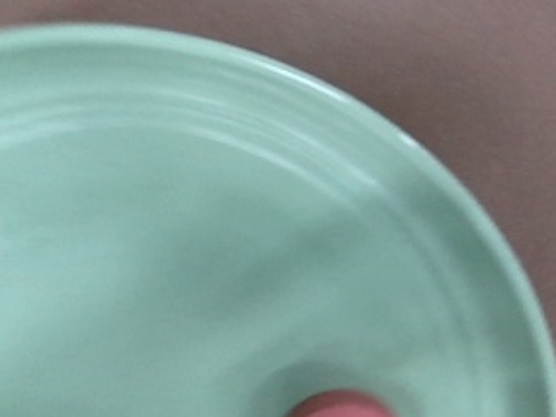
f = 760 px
In the depth comparison of the spot at pixel x=263, y=81 and the spot at pixel x=243, y=208, the closer one is the spot at pixel x=263, y=81.
Seen from the camera, the spot at pixel x=224, y=273 lies at a depth of 17.5 cm.
The Euclidean distance from the spot at pixel x=224, y=273 to the spot at pixel x=40, y=61 measures 6.0 cm.
From the lens, the spot at pixel x=136, y=138 is about 16.6 cm away.
Relative to the camera, the spot at pixel x=553, y=382 sits at a depth of 15.5 cm.
The spot at pixel x=177, y=24 lies at roughly 16.6 cm from the camera.
The range from the camera to the spot at pixel x=40, y=61 is 15.0 cm.
The actual distance between the spot at pixel x=553, y=382 and the spot at pixel x=243, y=208 is close to 7.7 cm.
